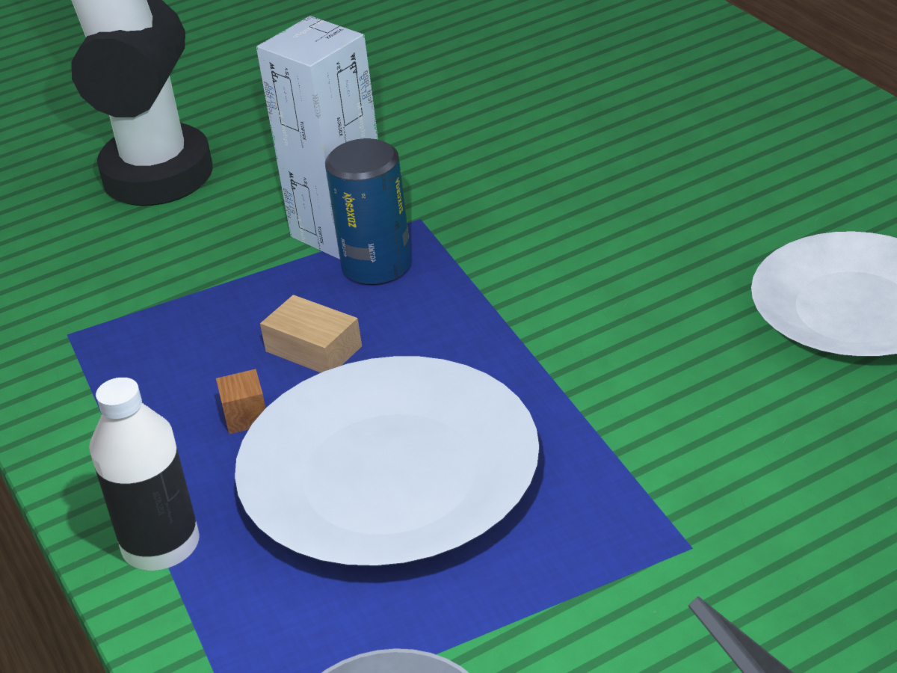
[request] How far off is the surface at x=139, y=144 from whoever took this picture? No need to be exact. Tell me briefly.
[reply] Roughly 5 feet.
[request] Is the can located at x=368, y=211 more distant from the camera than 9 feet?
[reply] No
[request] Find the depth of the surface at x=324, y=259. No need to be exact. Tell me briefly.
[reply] Approximately 5 feet.
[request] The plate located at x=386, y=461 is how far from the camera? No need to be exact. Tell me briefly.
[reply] Close to 4 feet.
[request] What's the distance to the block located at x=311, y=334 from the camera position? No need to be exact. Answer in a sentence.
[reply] It's roughly 4 feet from the lens.
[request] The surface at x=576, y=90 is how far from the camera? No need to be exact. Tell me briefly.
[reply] About 6 feet from the camera.
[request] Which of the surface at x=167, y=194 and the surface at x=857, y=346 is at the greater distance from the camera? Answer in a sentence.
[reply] That would be the surface at x=167, y=194.
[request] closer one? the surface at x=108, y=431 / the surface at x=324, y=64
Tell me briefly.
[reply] The surface at x=108, y=431, it seems.
